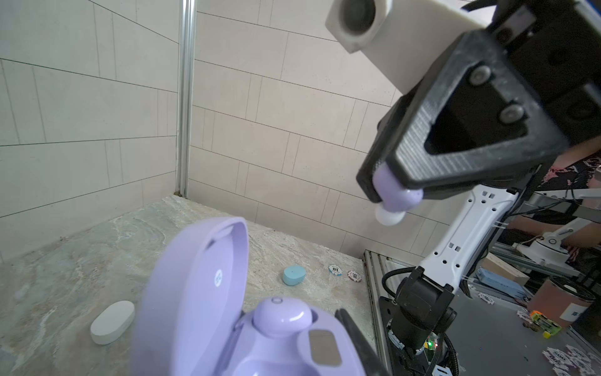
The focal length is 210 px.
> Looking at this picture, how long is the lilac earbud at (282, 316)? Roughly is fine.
21 mm.
